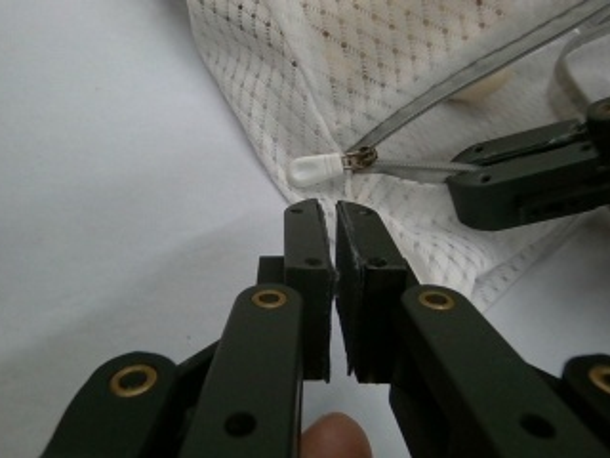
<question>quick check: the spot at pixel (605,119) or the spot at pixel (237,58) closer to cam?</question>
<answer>spot at pixel (605,119)</answer>
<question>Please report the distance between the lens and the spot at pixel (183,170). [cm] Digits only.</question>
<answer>14.1</answer>
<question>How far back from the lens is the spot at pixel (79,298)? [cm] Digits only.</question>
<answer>10.9</answer>
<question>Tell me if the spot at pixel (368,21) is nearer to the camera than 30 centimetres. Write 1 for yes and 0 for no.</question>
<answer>1</answer>
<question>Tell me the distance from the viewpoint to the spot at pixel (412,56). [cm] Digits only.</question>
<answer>13.8</answer>
